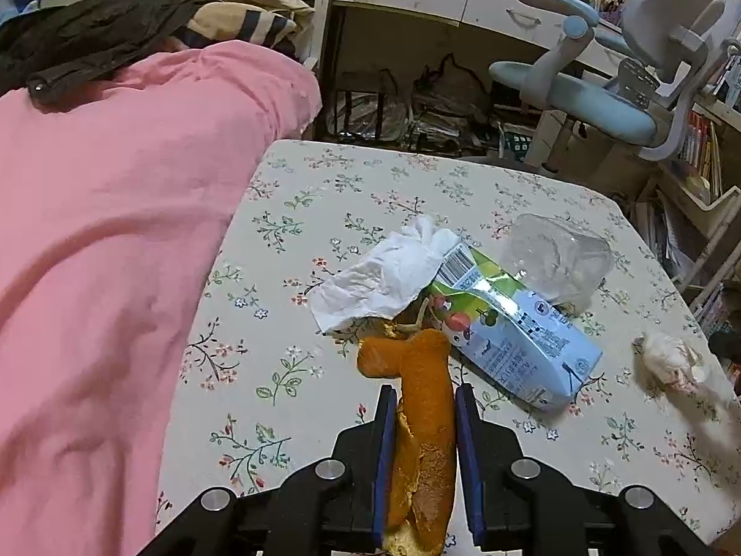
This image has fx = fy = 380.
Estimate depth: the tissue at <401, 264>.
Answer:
around 24.1 cm
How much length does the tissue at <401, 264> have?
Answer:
around 11.4 cm
